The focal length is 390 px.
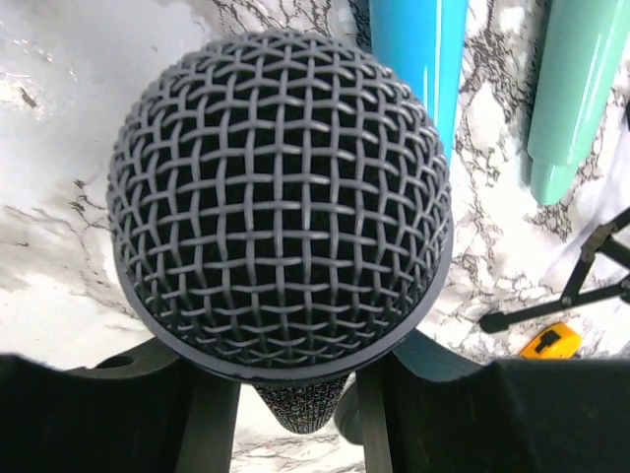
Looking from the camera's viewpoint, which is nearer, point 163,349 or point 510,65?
point 163,349

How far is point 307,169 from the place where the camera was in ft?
0.20

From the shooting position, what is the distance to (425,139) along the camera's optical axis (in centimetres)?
7.0

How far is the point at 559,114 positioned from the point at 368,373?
177mm

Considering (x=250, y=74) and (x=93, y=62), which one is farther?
(x=93, y=62)

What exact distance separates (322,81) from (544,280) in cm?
34.5

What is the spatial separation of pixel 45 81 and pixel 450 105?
0.481 feet

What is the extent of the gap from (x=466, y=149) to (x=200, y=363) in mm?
193

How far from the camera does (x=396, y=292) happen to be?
6.9cm

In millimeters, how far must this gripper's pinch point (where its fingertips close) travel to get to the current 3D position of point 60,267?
105

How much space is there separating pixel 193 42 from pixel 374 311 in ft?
0.40

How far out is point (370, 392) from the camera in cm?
9.7

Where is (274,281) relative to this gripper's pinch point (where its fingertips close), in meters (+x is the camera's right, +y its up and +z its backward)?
(-0.001, 0.012, 0.088)

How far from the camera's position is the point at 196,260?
0.205ft

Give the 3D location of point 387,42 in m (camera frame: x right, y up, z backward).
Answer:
(0.025, 0.071, -0.138)

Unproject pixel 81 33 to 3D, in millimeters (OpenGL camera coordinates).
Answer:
(-76, 67, -123)

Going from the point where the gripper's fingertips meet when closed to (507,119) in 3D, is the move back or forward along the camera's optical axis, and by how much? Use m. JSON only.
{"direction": "forward", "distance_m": 0.066}

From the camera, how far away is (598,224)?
32.0 cm

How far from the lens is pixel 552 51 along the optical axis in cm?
18.1

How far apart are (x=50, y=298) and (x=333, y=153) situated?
16.7 cm

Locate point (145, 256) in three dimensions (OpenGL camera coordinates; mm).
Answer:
(-30, -3, -66)

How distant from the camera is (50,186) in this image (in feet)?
0.47

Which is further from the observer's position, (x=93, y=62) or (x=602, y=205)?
(x=602, y=205)

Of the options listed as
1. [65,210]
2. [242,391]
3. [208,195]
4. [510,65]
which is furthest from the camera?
[242,391]

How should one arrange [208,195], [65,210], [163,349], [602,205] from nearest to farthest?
[208,195] → [163,349] → [65,210] → [602,205]

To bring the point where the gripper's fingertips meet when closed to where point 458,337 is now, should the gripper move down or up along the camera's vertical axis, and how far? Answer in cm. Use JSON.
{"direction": "down", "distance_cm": 6.5}

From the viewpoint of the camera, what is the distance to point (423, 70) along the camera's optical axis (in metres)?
0.14
